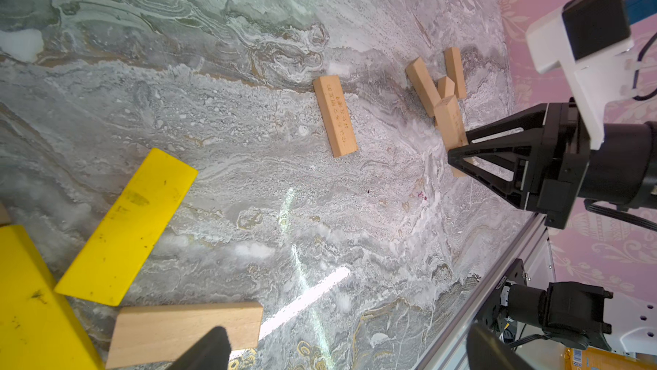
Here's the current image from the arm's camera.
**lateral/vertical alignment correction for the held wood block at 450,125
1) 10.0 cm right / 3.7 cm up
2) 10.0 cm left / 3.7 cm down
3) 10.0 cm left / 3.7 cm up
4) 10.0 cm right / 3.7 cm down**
1)

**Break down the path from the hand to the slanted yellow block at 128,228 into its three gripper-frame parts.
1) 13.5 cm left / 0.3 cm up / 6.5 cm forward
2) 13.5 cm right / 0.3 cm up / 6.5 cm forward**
1)

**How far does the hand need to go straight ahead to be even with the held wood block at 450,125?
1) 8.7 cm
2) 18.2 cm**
2)

